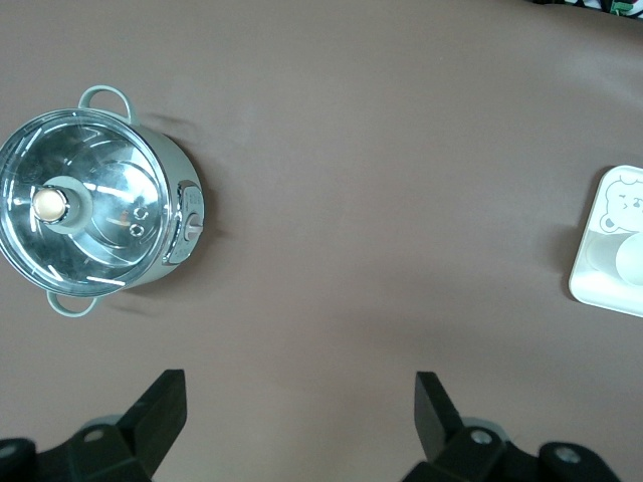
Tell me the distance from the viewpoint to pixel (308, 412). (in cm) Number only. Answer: 65.4
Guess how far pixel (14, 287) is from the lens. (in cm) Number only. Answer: 65.1
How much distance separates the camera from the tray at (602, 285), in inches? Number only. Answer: 23.9
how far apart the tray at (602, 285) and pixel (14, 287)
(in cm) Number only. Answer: 96.0
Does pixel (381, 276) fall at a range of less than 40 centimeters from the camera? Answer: No.
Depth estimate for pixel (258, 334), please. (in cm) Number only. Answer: 64.4
